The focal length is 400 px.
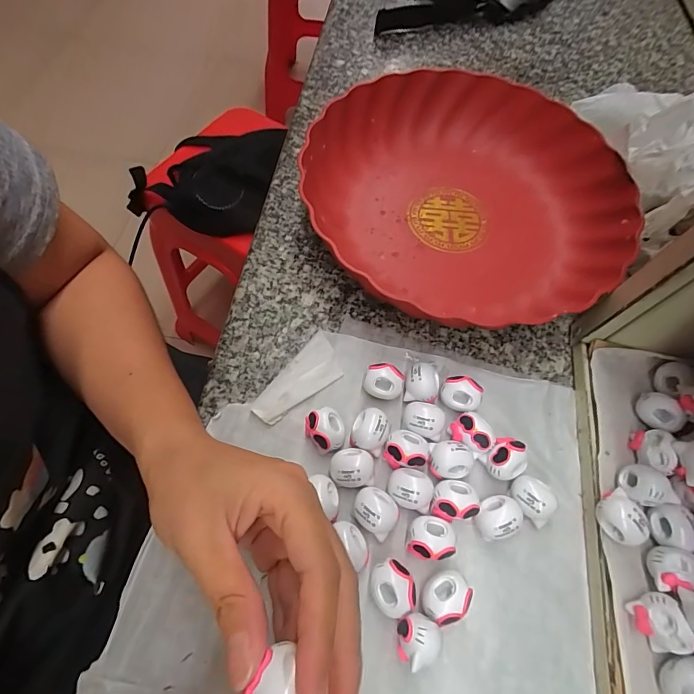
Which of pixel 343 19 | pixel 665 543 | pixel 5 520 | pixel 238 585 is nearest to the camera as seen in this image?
pixel 238 585

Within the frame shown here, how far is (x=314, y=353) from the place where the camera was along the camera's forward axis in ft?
0.867

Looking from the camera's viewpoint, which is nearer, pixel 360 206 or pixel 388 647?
pixel 388 647

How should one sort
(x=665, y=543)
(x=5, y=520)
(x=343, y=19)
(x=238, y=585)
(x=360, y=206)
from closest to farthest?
(x=238, y=585)
(x=5, y=520)
(x=665, y=543)
(x=360, y=206)
(x=343, y=19)

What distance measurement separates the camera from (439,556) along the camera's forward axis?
8.17 inches

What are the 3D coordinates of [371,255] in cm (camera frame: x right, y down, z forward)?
(1.9, -7.1, 31.2)

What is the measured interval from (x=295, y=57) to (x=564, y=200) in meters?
1.812

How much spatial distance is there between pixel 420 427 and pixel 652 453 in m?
0.131

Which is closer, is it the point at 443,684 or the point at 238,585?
the point at 238,585

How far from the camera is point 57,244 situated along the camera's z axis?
26.3 centimetres

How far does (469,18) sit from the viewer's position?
18.26 inches

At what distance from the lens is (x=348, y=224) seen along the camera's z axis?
1.065ft

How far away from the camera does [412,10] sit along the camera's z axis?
0.444m

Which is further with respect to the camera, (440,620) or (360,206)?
(360,206)

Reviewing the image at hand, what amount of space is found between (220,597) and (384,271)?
0.233 m

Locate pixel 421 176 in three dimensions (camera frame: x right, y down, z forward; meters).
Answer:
(0.066, -0.151, 0.356)

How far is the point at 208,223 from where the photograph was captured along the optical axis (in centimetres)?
64.0

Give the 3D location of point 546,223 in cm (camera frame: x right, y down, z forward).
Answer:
(17.1, -10.6, 34.2)

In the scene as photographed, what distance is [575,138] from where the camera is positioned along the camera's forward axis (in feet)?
1.092

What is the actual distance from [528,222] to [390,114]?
0.153 meters

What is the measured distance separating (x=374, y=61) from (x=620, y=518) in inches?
18.44

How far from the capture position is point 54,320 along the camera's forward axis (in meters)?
0.254

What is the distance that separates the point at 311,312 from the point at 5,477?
0.617 feet
